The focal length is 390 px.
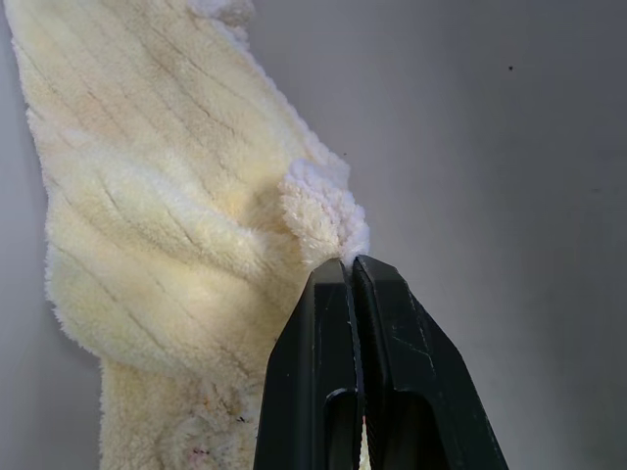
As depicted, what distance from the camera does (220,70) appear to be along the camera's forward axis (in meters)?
0.136

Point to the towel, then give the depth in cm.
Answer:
(167, 214), 11.1 cm

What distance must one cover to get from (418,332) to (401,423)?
0.049ft

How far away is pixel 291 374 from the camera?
62mm

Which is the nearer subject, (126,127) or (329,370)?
(329,370)

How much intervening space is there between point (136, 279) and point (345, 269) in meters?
0.063

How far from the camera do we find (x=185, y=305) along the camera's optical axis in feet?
0.347

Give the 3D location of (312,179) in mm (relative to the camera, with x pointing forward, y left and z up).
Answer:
(102, 0, 15)

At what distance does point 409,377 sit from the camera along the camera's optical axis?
0.060 metres

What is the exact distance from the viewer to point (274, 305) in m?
0.104

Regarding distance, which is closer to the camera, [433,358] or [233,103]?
[433,358]

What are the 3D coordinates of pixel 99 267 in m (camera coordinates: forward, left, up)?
(0.113, 0.063, -0.009)

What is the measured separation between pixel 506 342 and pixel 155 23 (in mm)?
172

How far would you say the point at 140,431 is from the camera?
0.103 metres

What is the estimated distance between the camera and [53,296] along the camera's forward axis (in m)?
0.118

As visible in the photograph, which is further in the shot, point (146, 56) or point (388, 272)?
point (146, 56)

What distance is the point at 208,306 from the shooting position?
10.5 cm
